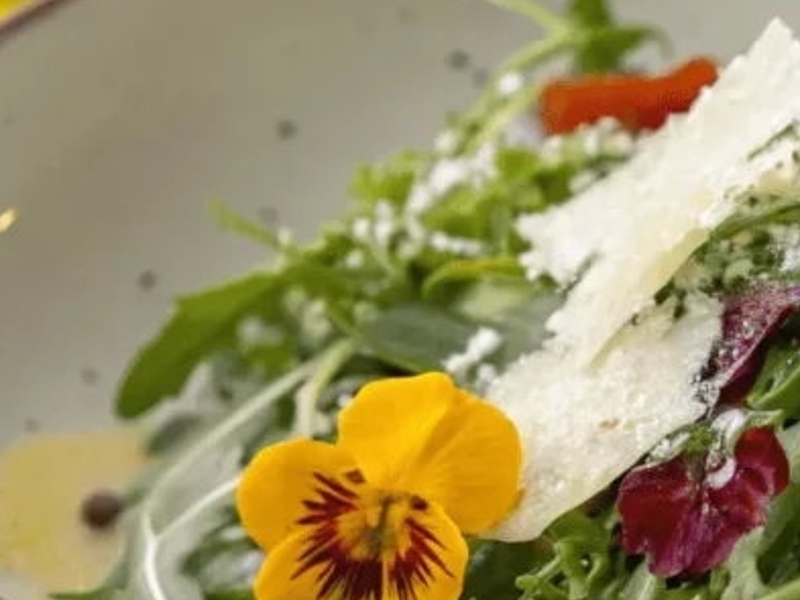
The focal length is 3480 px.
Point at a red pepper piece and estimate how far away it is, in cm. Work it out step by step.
Pixel: (623, 98)
Opposite edges: (542, 112), (713, 82)
Apparent span = sqrt((713 - 542)**2 + (112 - 82)**2) = 174 px
Real span ~ 2.2 cm
Distance from the camera = focal length * real span / apparent span = 3480 * 2.2 / 174 = 44.0 cm
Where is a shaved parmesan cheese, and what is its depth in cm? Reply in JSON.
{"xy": [674, 190], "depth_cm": 37.0}
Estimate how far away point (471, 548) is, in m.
0.366
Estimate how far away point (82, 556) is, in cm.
41.7
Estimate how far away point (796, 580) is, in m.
0.342
